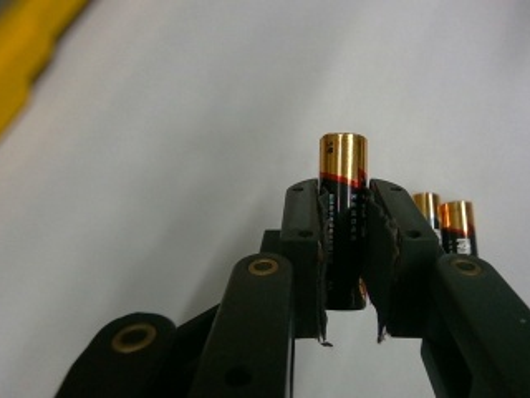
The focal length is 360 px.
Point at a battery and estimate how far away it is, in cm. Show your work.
Pixel: (342, 145)
Edges: (343, 133), (343, 309)
Size in the image = 309 - 133 = 176 px
Actual size: about 4.8 cm
Depth = focal length * actual size / size in the image = 360 * 4.8 / 176 = 9.8 cm
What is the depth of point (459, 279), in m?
0.068
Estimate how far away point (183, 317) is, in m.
0.148
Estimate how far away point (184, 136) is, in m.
0.174
